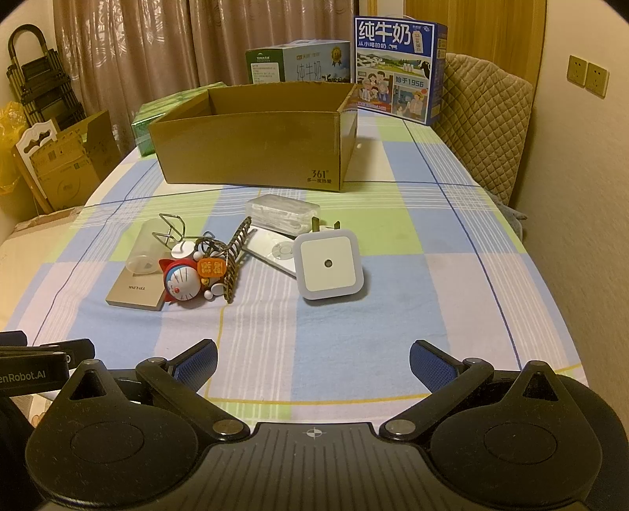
**When you look at this picture and think about how far things are from the camera, which would you say is nearer, the spot at 436,236 or the spot at 429,155?**
the spot at 436,236

**Is the distance from the camera to the spot at 496,387 smaller than the distance from the camera to the spot at 177,135?**
yes

**Depth reading at the spot at 266,232? Measure in cm. Spell it out.**
thirty-six centimetres

**Of the spot at 420,152 and the spot at 477,198, which is a longer way from the camera?**
the spot at 420,152

**If I drew a straight line from the spot at 429,155 to the spot at 477,198, how long would it be? Measure in cm. Spell it out.**
sixteen centimetres

**How distant is the spot at 177,135 from the spot at 436,236? Measure in cm. Spell it out.**
forty-three centimetres

